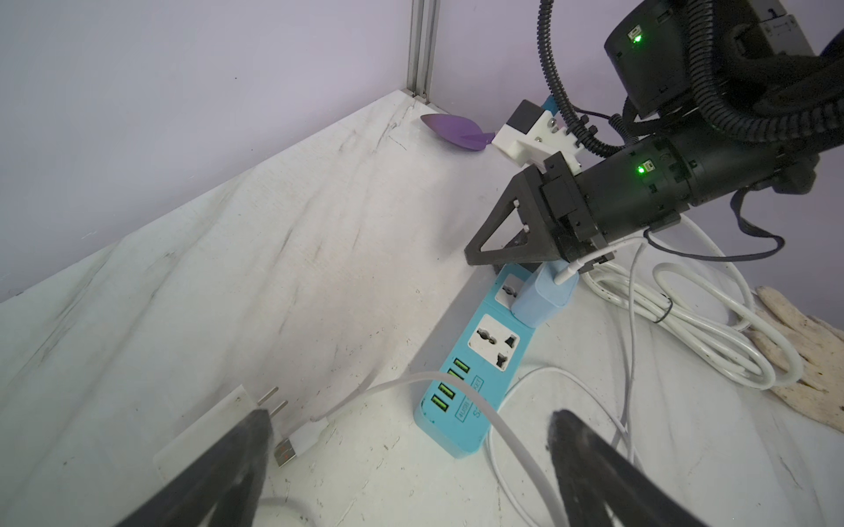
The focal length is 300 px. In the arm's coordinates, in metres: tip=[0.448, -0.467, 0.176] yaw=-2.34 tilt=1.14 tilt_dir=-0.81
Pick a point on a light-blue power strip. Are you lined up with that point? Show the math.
Light-blue power strip: pixel (485, 357)
Spot straight below the gripper: (399, 473)
Offset right in the picture: about 0.068 m
Offset up in the picture: about 0.072 m
Picture right, in the arm's axes = (cos(yaw), sin(yaw)) = (cos(-2.34), sin(-2.34)) = (-0.696, -0.718)
Picture up, in the arm's axes = (-sin(yaw), cos(yaw)) = (0.718, -0.696)
Move = offset right * picture right + offset up * picture up = 0.068 * (-0.696, -0.718) + 0.072 * (0.718, -0.696) = (0.004, -0.099) m
Target = tip + move = (0.448, -0.467) + (0.004, -0.099) = (0.452, -0.566) m
Distance to move = sqrt(0.004^2 + (-0.099)^2) = 0.099 m
Lined up (within 0.02 m)? 0.099 >= 0.02, so no
